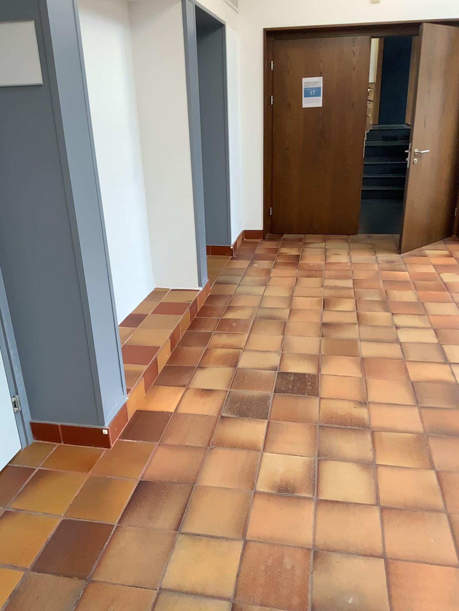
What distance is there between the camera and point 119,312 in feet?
11.7

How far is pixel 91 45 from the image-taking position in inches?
116

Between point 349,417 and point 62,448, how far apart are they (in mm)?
1400

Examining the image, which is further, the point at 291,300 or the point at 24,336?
the point at 291,300

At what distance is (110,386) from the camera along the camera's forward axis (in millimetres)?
2426

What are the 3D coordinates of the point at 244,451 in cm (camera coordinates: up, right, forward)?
(-70, 7, 234)

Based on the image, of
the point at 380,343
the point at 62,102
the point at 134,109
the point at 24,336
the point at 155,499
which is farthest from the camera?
the point at 134,109

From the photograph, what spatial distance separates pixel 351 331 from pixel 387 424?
3.58ft

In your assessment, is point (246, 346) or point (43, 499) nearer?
point (43, 499)

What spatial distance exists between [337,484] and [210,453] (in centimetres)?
58

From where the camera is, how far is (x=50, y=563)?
1.79 metres

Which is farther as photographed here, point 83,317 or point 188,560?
point 83,317

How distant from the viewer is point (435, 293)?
4129 millimetres

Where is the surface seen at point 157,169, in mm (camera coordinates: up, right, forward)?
(960, -524, 3773)

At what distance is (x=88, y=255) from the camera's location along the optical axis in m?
2.18

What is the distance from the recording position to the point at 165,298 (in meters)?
3.96

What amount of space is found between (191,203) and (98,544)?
2.65 metres

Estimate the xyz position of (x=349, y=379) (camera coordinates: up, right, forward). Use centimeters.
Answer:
(-46, 69, 291)

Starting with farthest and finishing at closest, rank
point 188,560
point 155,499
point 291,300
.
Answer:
point 291,300, point 155,499, point 188,560

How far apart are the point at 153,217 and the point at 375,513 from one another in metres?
2.67

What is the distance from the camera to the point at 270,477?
217 cm

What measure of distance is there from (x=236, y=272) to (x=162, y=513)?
3038 millimetres

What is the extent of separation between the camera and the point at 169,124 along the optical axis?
144 inches
